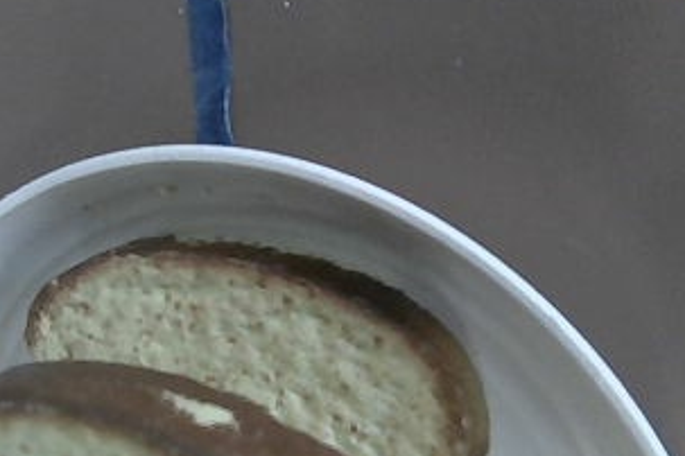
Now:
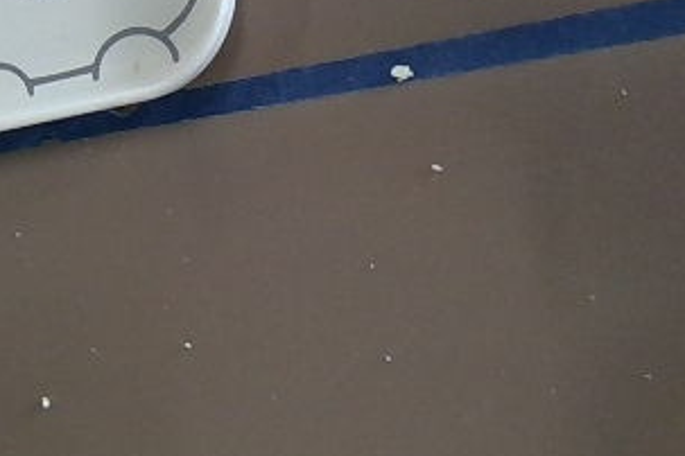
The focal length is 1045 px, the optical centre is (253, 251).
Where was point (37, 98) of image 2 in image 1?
out of view
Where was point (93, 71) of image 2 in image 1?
out of view
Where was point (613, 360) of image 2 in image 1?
out of view
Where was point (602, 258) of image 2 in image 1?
out of view
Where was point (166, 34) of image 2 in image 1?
out of view
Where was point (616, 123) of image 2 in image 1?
out of view
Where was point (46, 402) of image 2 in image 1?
out of view
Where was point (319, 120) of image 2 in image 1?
out of view
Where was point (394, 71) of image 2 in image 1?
out of view
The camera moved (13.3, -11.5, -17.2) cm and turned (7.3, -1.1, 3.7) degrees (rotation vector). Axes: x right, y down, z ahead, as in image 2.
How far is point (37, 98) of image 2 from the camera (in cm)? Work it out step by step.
In image 1: out of view, so can't triangulate
Estimated depth: about 34.8 cm
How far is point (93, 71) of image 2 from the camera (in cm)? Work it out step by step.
In image 1: out of view, so can't triangulate
Estimated depth: about 33.7 cm
